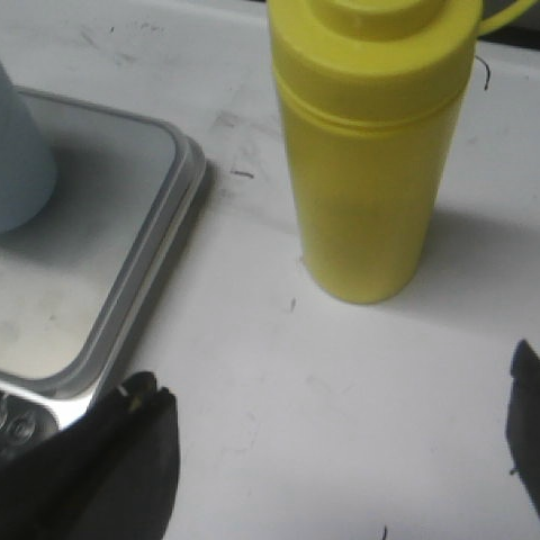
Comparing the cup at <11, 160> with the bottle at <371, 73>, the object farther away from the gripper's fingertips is the cup.
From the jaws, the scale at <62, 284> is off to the left as seen in the photo.
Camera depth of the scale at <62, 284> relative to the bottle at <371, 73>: farther.
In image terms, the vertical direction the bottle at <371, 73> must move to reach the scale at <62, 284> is down.
